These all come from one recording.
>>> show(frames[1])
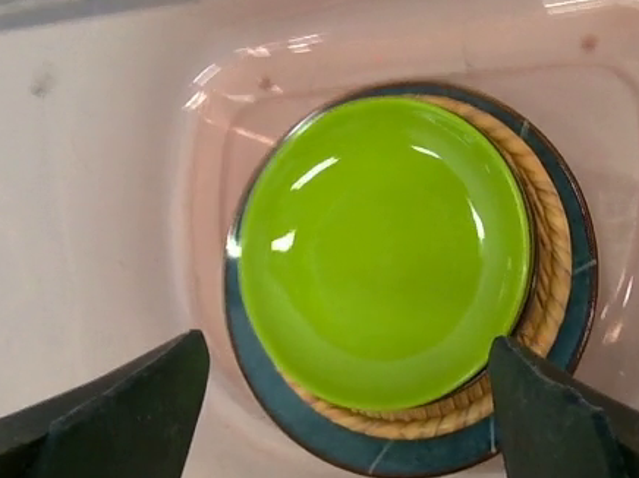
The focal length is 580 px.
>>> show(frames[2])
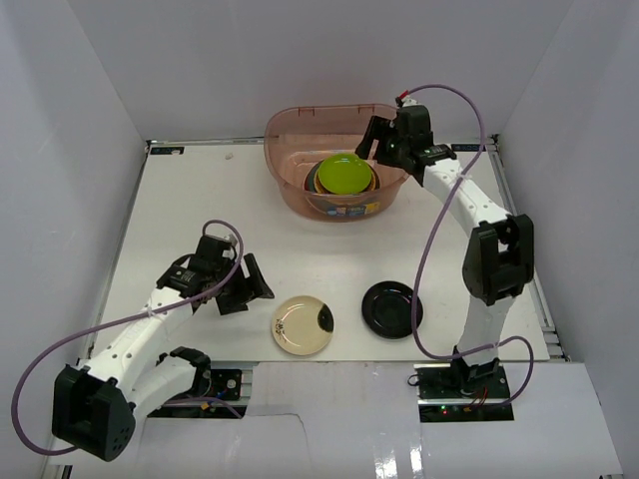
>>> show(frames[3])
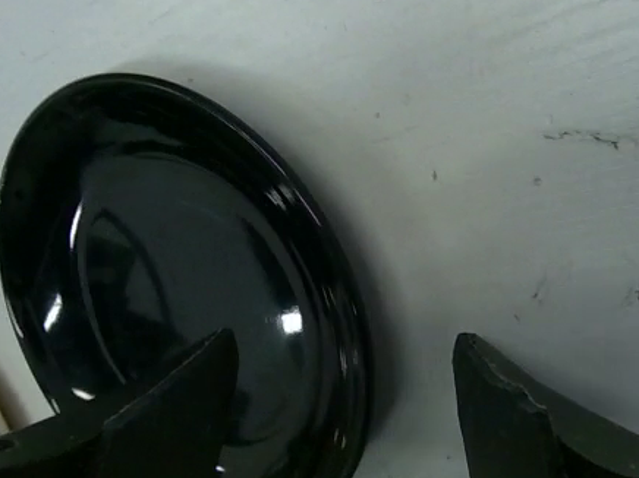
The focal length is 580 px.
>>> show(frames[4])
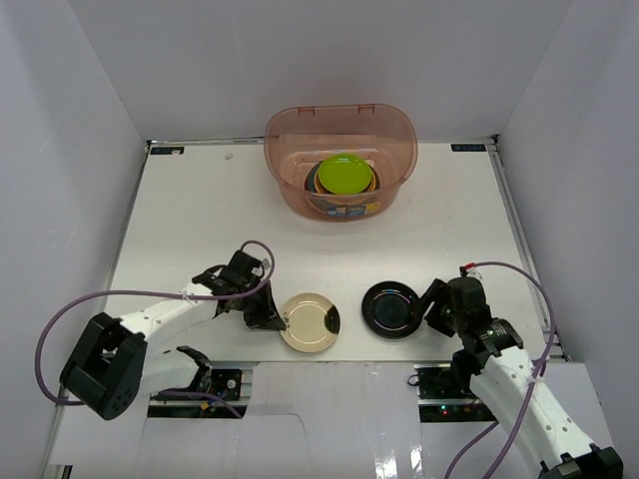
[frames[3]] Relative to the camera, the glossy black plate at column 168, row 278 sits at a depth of 7 inches.
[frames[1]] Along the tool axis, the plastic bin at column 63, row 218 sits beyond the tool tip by 10 inches.
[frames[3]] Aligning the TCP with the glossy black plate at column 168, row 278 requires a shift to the left.
